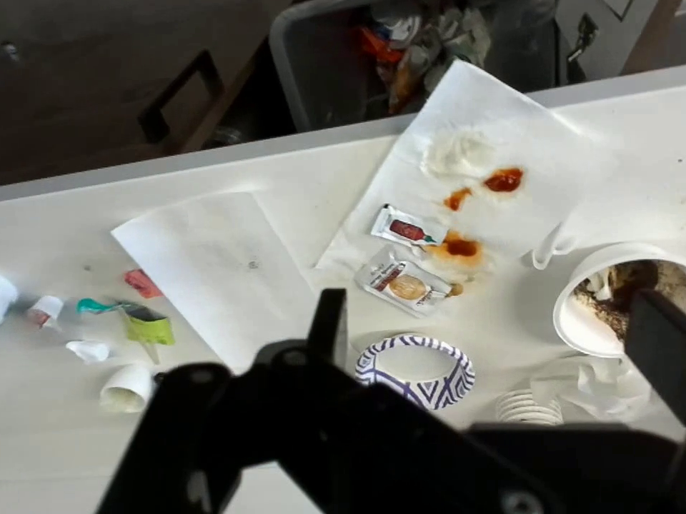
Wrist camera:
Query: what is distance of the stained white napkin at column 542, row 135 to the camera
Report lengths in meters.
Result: ~0.455 m.
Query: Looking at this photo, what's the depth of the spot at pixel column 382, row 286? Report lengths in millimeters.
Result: ~595 mm.
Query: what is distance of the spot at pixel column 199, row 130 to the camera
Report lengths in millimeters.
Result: ~645 mm.
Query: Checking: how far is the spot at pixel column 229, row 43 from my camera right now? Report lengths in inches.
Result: ~36.0 in.
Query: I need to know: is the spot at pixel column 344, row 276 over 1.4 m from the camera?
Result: Nope.
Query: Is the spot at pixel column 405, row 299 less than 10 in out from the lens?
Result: Nope.
